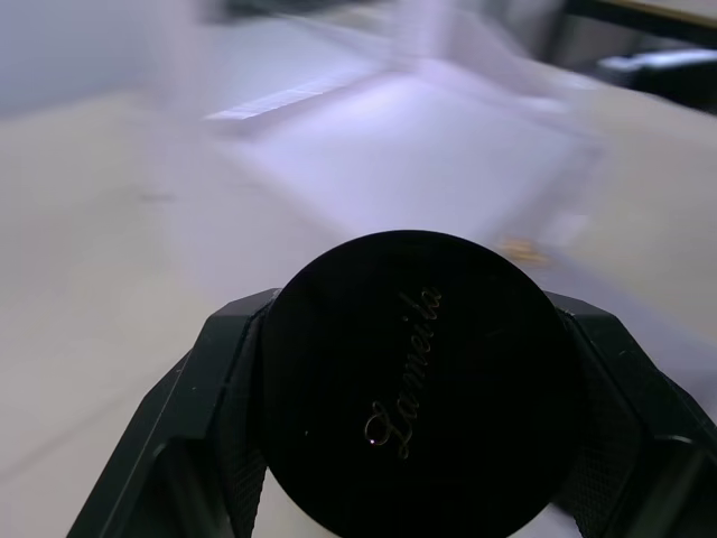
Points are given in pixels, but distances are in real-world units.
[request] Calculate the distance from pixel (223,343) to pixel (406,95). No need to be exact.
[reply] approx. 26 cm
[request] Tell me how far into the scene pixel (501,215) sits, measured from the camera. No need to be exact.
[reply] approx. 20 cm
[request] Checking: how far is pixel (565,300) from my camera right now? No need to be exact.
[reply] approx. 8 cm
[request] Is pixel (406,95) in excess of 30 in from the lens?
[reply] no
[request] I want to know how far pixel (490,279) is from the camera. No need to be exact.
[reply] approx. 7 cm
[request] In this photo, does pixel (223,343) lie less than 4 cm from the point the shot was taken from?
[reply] no
